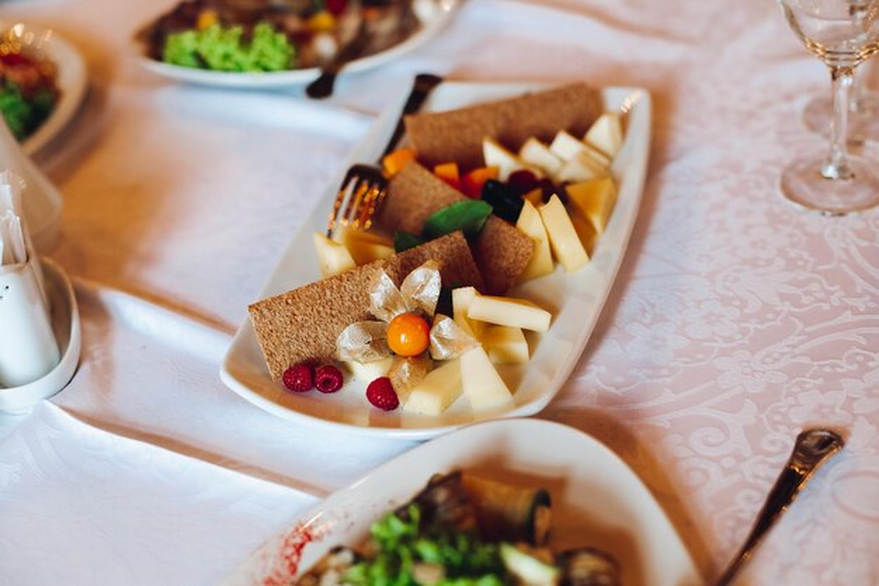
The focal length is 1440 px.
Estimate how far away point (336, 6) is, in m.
1.047
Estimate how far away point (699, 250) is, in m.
0.804
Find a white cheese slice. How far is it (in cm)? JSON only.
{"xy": [539, 241], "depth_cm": 78.2}
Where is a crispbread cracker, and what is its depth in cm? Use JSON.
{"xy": [346, 302], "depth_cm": 75.5}
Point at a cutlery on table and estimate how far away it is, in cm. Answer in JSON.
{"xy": [371, 176], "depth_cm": 86.1}
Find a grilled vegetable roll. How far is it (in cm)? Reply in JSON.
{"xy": [510, 510], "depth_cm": 62.4}
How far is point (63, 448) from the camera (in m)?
0.746
